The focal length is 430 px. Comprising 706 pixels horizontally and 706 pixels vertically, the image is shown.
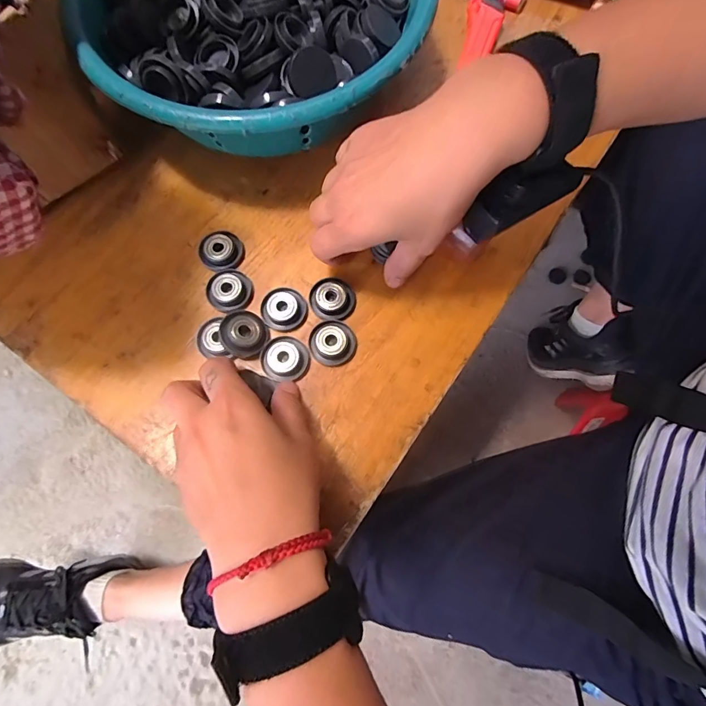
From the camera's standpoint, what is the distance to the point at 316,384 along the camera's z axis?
0.302 meters

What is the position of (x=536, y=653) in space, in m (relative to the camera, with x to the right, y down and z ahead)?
(0.183, 0.300, 0.430)

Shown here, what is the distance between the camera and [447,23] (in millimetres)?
413

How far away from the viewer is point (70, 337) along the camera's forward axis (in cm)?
31.3

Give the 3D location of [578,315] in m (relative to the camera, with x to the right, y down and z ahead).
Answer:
(0.349, -0.058, 0.660)

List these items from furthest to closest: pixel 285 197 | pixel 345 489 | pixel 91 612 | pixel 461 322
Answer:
pixel 91 612
pixel 285 197
pixel 461 322
pixel 345 489

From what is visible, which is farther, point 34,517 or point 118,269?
point 34,517

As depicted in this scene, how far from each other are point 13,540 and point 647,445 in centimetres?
92.6

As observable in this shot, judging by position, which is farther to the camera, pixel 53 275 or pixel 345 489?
pixel 53 275

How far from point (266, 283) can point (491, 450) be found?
1.932ft

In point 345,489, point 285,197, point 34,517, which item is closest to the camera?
point 345,489

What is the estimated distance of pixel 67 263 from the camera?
0.333 m

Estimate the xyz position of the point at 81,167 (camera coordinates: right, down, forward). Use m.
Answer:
(-0.212, -0.145, 0.337)

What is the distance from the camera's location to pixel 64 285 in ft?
1.073

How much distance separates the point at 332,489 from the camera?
0.926 ft

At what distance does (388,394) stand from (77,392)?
21.6 centimetres

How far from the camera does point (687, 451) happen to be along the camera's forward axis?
0.334 m

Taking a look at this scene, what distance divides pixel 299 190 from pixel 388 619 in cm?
46.2

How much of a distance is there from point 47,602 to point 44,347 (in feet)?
1.436

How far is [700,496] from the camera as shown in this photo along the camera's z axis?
31.9 cm

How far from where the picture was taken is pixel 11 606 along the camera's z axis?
21.72 inches

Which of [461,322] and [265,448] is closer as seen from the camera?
[265,448]

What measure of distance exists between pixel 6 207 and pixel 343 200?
161 mm
